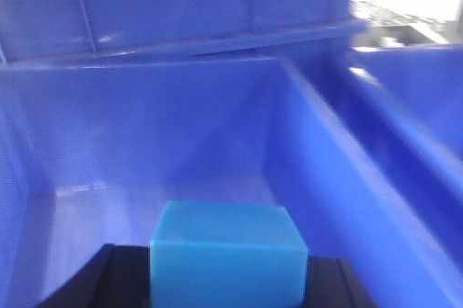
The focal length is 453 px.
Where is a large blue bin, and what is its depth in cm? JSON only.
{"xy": [70, 170], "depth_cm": 56.0}
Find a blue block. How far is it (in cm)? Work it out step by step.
Position in the image: (227, 299)
Endpoints: (151, 289), (303, 296)
Size in pixels = sqrt((303 - 151)^2 + (296 - 289)^2) = 152 px
Physical size: about 3.3 cm
Distance = focal length * physical size / size in pixels = 453 * 3.3 / 152 = 9.8 cm
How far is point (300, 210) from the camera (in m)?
0.49
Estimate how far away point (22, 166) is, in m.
0.53
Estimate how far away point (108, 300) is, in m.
0.09
